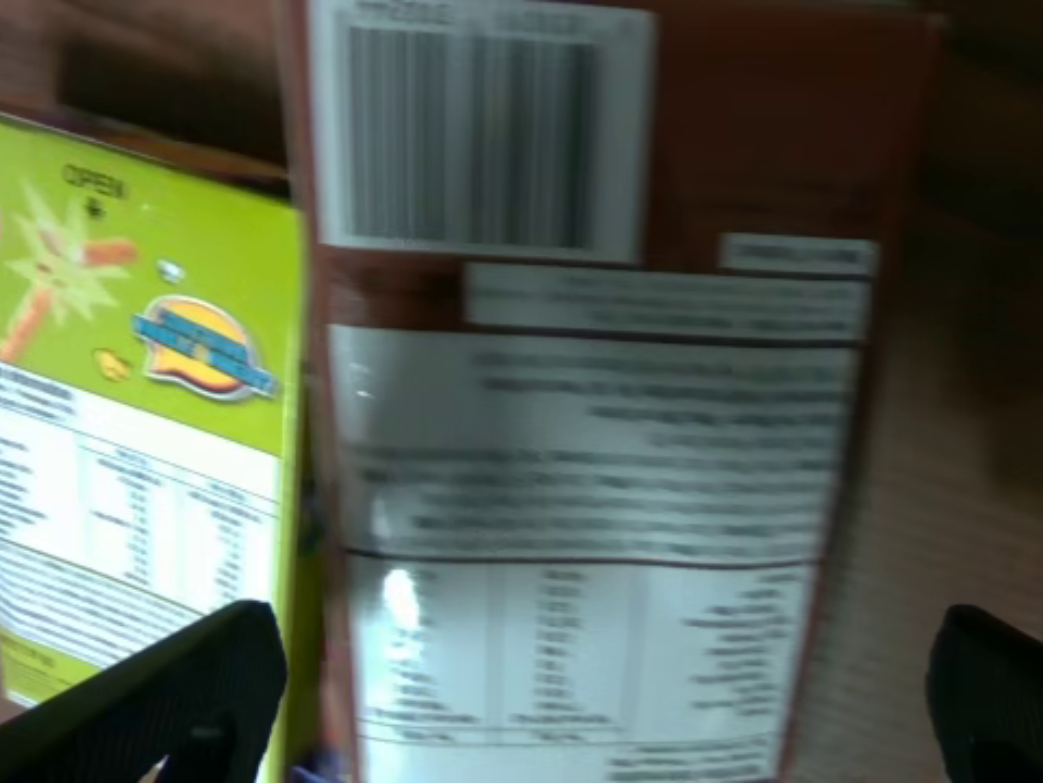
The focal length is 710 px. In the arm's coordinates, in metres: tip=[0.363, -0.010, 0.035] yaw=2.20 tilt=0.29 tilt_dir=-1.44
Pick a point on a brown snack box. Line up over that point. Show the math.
Brown snack box: at (759, 94)
Going straight down, the gripper lands at: (602, 619)
Offset right in the image ≈ 0.016 m
Offset up in the image ≈ 0.069 m
Image right, in the arm's axes = (cos(yaw), sin(yaw)) = (cos(2.20), sin(2.20)) = (-0.589, 0.808)
Image up, in the arm's axes = (-sin(yaw), cos(yaw)) = (-0.808, -0.589)
Move = offset right × image right + offset up × image up = 0.016 × (-0.589, 0.808) + 0.069 × (-0.808, -0.589) = (-0.065, -0.028) m
Goal = tip + move = (0.363, -0.010) + (-0.065, -0.028) = (0.298, -0.038) m
Distance to move = √((-0.065)² + (-0.028)²) = 0.071 m
Lined up to begin with (within 0.02 m)? 0.071 ≥ 0.02, so no
